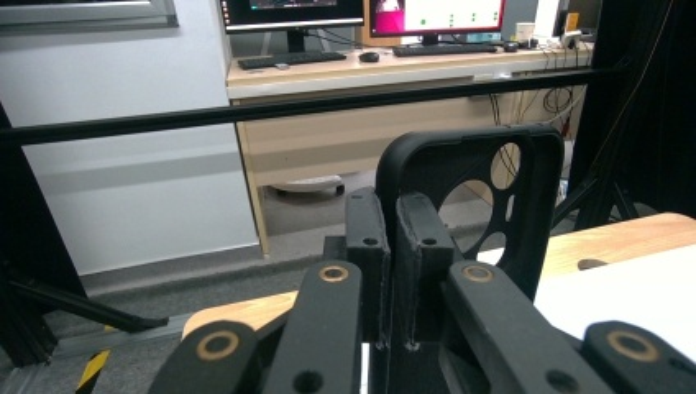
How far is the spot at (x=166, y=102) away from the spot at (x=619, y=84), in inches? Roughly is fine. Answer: Roughly 61 inches in a straight line.
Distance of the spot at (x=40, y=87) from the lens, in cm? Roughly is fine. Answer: I'd say 107 centimeters.
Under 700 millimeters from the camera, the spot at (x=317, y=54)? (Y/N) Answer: N
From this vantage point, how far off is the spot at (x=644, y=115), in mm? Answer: Roughly 1254 millimeters from the viewpoint.
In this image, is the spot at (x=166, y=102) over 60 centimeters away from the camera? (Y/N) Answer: Y
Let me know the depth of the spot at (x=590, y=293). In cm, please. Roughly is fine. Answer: Looks like 43 centimeters.
